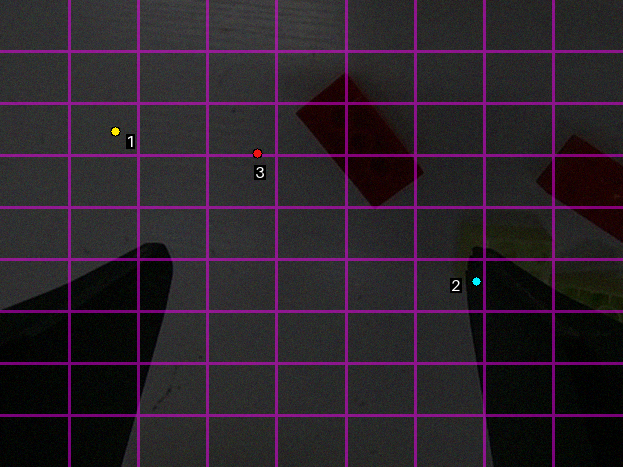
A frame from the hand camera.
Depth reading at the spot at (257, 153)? approx. 0.299 meters
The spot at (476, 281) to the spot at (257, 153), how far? approx. 0.188 meters
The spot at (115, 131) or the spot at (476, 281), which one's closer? the spot at (476, 281)
